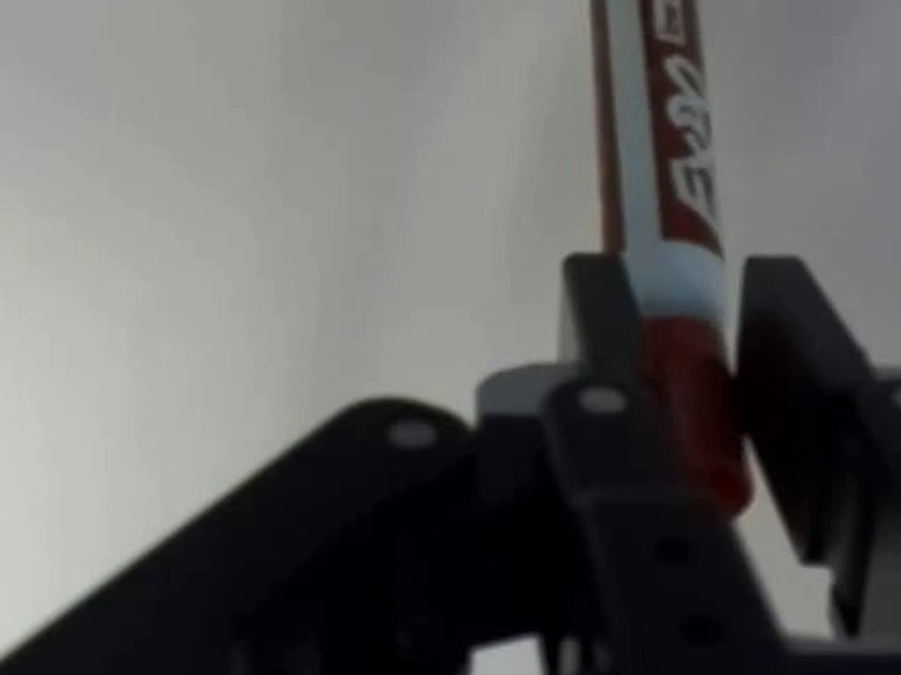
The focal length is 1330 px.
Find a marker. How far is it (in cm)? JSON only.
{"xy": [655, 172], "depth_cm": 18.4}
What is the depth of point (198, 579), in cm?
10.0
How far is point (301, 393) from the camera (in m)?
0.252
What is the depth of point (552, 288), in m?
0.253
